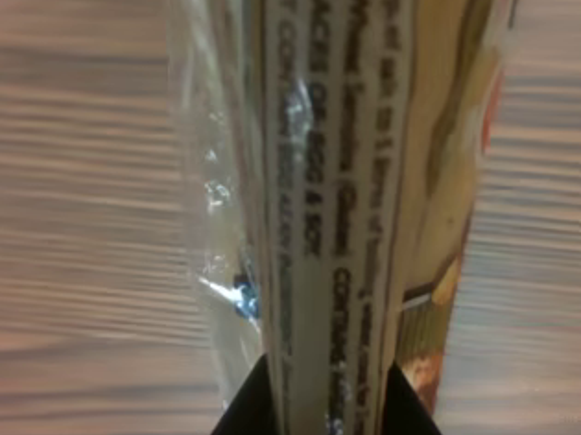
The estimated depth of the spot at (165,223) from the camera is 171 millimetres.
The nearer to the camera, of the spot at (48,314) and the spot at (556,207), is the spot at (556,207).
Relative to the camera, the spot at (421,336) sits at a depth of 172 millimetres.
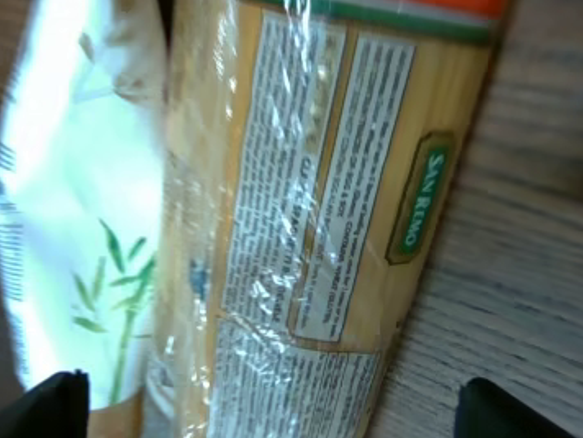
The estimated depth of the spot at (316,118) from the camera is 113 millimetres.
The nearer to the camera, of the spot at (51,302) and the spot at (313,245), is the spot at (313,245).
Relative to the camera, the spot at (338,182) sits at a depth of 118 millimetres.
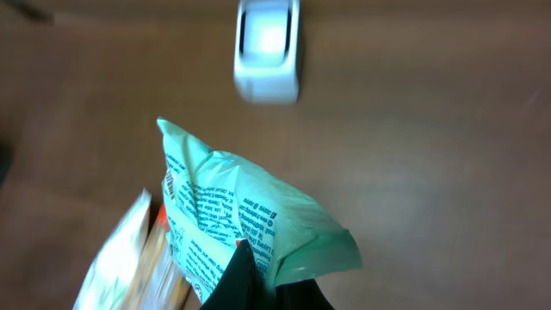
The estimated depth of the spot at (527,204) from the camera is 298 millimetres.
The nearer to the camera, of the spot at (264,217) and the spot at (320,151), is the spot at (264,217).
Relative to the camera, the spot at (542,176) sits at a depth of 302 millimetres.
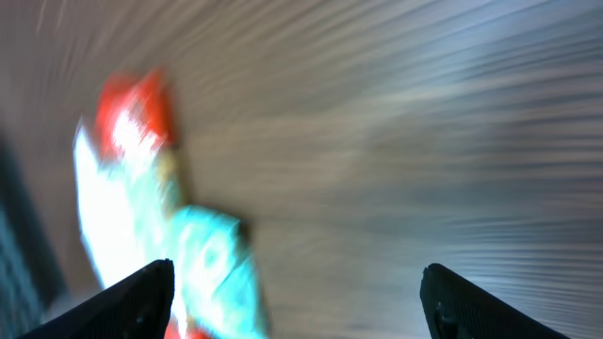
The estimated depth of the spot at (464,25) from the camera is 149 millimetres.
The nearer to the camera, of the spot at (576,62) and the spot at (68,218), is the spot at (576,62).
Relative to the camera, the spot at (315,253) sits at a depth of 234 millimetres.
